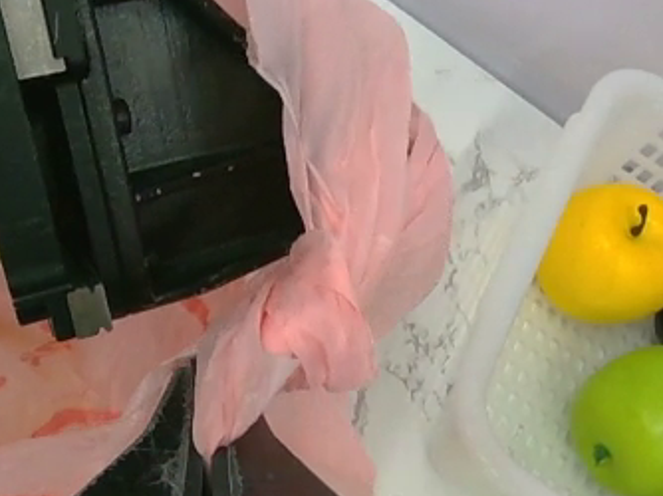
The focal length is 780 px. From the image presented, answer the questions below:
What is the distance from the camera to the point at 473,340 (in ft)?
1.108

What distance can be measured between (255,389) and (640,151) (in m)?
0.413

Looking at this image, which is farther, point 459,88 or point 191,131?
point 459,88

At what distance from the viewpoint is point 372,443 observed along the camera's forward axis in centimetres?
41.1

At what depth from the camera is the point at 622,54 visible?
541mm

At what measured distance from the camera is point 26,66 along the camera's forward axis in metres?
0.123

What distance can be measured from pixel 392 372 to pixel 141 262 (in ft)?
0.984

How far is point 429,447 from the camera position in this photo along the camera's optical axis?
0.423m

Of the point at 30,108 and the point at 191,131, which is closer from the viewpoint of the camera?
the point at 30,108

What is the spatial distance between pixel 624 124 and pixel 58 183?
15.44 inches

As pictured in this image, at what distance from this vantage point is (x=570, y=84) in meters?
0.573

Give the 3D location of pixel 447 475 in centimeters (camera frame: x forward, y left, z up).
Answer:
(42.0, -6.1, -12.1)

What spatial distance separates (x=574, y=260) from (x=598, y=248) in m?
0.013

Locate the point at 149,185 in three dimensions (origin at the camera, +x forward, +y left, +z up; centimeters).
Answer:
(15.6, 3.7, 1.3)

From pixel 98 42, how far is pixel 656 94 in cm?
38.7

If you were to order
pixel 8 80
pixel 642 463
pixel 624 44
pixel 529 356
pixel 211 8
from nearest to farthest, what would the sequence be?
pixel 8 80, pixel 211 8, pixel 642 463, pixel 529 356, pixel 624 44

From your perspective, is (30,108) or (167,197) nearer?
(30,108)

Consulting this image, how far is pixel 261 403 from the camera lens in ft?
0.380

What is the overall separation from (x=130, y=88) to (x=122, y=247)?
0.031 m

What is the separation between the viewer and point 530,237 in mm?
371

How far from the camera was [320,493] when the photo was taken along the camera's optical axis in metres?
0.089

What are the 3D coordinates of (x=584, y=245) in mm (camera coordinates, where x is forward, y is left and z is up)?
(441, -134, 1)

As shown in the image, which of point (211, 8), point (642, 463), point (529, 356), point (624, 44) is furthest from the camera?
point (624, 44)
